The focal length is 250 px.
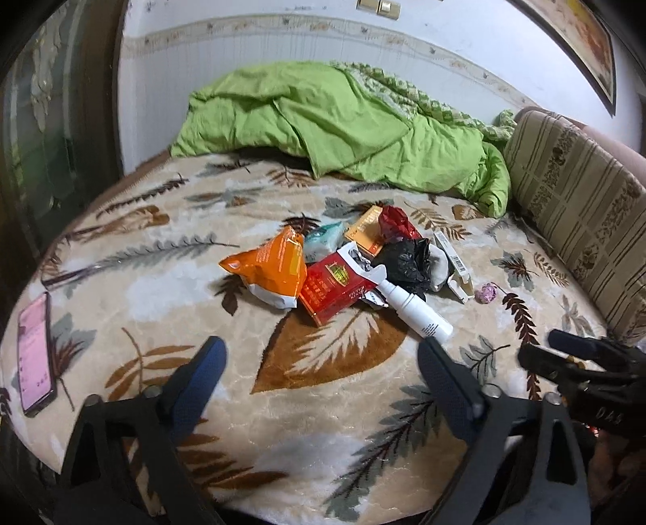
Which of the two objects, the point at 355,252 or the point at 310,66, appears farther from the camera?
the point at 310,66

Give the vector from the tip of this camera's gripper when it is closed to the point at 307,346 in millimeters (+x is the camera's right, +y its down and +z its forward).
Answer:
(-13, 35, 87)

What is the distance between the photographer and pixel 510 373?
20.9 cm

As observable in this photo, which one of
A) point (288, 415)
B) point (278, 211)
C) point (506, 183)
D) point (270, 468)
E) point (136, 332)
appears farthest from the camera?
point (506, 183)

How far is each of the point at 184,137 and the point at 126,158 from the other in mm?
476

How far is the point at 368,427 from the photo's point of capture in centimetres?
16.4

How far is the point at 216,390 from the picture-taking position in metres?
0.17

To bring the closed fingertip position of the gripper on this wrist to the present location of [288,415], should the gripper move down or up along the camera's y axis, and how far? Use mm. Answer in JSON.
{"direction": "down", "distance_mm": 76}

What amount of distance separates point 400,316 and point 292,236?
13.6 centimetres

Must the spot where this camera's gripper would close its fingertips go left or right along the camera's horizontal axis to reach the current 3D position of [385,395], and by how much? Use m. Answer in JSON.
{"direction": "right", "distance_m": 0.054}

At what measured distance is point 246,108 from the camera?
1.759 feet

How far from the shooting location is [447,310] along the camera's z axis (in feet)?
0.94

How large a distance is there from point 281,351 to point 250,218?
24.1 cm

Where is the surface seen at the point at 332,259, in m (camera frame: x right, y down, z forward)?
(0.011, -0.010, 0.263)

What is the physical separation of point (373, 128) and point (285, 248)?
543 millimetres

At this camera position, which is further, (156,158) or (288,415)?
(156,158)

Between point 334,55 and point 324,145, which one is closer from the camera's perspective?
point 324,145

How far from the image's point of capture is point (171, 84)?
2.111 feet

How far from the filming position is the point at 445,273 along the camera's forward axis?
30.4 centimetres

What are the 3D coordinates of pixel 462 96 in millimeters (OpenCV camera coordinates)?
(617, -761, 767)

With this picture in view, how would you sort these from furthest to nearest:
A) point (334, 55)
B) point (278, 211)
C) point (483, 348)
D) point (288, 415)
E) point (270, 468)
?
point (334, 55)
point (278, 211)
point (483, 348)
point (288, 415)
point (270, 468)

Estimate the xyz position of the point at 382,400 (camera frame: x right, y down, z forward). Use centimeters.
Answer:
(5.0, 11.0, 18.3)

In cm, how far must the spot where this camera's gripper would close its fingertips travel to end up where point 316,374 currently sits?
8.5

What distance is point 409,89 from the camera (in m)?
0.67

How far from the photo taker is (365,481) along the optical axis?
13.2 cm

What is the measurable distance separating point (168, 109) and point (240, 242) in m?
0.89

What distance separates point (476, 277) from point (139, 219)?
0.58m
